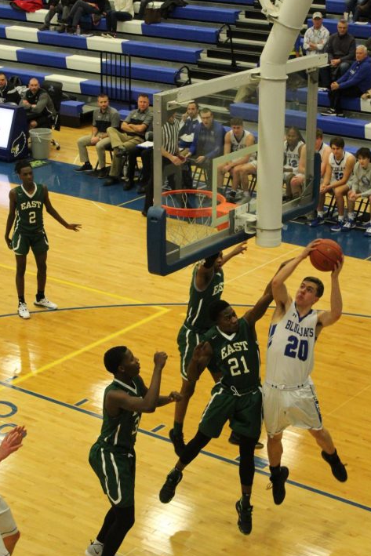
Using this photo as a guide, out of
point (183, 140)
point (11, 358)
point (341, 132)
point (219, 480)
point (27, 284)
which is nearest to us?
point (183, 140)

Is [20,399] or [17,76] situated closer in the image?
[20,399]

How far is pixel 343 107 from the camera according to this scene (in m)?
15.9

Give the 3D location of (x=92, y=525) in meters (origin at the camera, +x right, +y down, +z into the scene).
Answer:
(-0.65, 1.72, 6.91)

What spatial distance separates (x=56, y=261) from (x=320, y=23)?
6786 mm

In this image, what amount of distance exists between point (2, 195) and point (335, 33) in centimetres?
628

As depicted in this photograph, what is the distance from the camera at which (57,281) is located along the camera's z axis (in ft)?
37.6

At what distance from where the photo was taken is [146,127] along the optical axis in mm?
14982

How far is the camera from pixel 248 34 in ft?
60.1

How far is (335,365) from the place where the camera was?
30.8 feet

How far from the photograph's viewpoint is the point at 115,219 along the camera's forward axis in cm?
1359

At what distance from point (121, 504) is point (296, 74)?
3111 millimetres

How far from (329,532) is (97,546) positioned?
1604 mm

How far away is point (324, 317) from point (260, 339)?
3398 mm

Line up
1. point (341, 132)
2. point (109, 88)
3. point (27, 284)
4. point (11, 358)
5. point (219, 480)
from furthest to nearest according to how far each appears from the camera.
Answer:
point (109, 88)
point (341, 132)
point (27, 284)
point (11, 358)
point (219, 480)

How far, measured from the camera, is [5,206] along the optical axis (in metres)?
14.1

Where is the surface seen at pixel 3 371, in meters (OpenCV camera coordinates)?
(-1.71, 0.87, 9.30)

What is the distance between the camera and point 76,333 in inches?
397

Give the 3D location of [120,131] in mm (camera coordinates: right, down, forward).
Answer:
(-998, -2249, 15215)

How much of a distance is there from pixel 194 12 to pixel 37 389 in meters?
12.1

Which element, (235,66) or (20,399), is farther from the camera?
(235,66)

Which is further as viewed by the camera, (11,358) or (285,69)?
(11,358)

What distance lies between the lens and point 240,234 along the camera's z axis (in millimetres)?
6782
